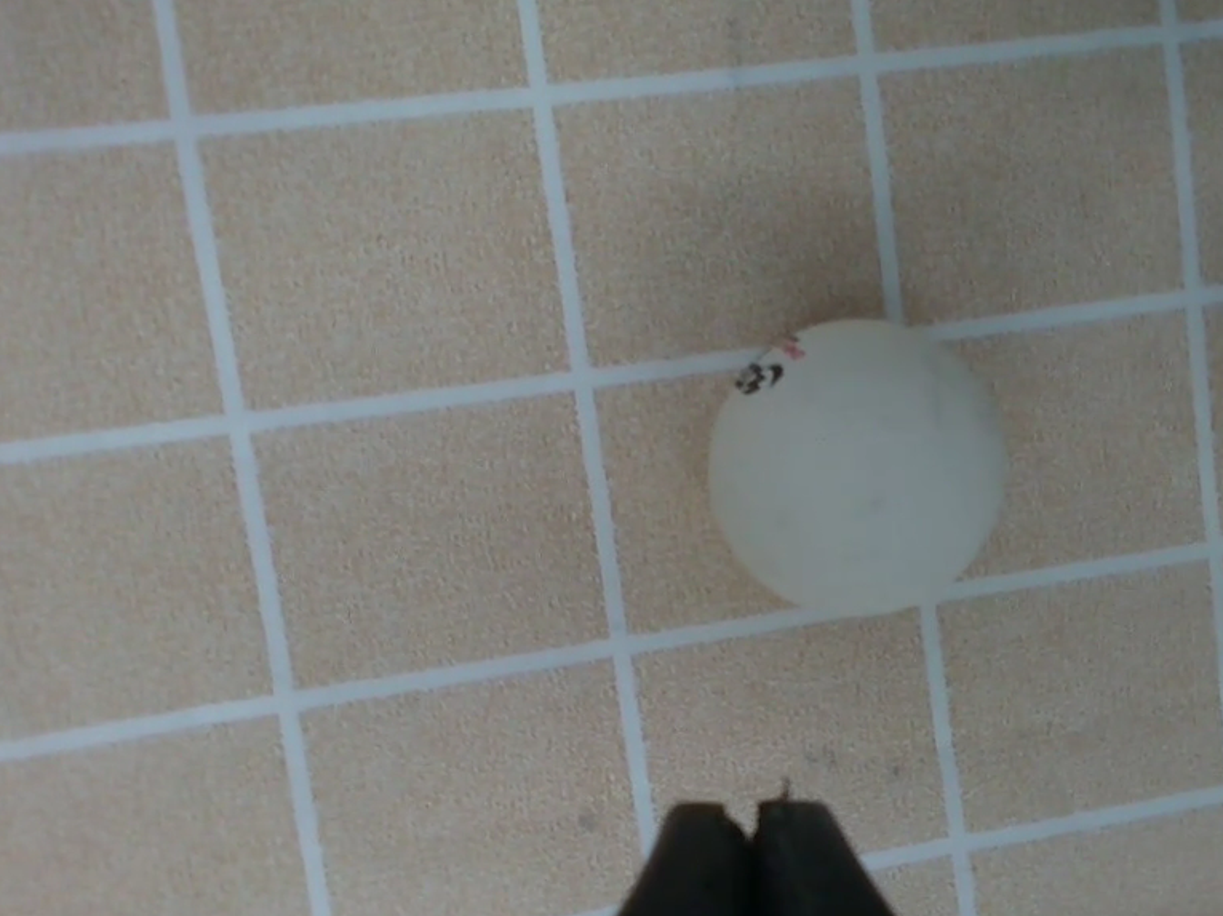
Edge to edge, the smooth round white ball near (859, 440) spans 38 millimeters.
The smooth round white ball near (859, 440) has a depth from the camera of 176 millimeters.
